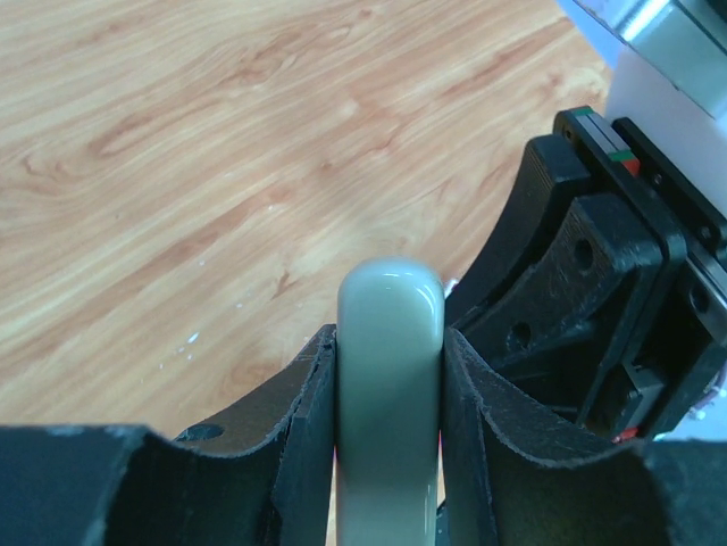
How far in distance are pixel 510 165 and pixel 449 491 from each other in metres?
0.426

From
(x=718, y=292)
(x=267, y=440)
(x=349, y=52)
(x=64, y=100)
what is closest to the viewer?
(x=267, y=440)

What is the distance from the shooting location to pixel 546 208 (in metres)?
0.127

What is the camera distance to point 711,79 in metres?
0.087

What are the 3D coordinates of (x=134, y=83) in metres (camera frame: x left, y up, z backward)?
(0.174, 0.144, -0.385)

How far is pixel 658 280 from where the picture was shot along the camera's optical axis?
108 millimetres

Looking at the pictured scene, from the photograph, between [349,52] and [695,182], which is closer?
[695,182]

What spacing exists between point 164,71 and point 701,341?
0.409 m

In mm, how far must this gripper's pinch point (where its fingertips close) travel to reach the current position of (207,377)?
228

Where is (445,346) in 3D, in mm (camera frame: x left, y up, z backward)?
(-22, -19, -127)

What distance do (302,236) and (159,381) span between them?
0.147m

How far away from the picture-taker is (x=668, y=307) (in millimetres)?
120

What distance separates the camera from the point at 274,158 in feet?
1.329

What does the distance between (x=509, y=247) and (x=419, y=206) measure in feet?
0.978

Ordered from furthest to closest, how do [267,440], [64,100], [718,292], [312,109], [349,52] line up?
[349,52] > [312,109] > [64,100] > [718,292] > [267,440]

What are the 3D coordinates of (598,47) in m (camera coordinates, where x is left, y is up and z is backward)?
(-0.297, 0.286, -0.602)

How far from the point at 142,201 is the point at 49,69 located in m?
0.118

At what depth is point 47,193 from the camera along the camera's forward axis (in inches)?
13.44

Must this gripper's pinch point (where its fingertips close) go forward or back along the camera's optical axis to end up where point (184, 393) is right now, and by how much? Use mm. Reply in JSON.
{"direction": "forward", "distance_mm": 183}

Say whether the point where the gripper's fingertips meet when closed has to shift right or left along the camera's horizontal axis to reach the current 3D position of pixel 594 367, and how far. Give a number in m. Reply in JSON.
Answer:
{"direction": "right", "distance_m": 0.058}

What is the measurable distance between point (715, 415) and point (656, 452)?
1.867 ft

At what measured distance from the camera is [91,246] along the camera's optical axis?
13.41 inches

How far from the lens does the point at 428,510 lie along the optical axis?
0.130 metres

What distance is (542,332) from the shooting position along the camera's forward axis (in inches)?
5.07

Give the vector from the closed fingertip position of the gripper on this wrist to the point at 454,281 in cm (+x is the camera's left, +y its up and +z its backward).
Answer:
(-7.0, 1.2, -26.4)

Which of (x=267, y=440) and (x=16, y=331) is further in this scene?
(x=16, y=331)
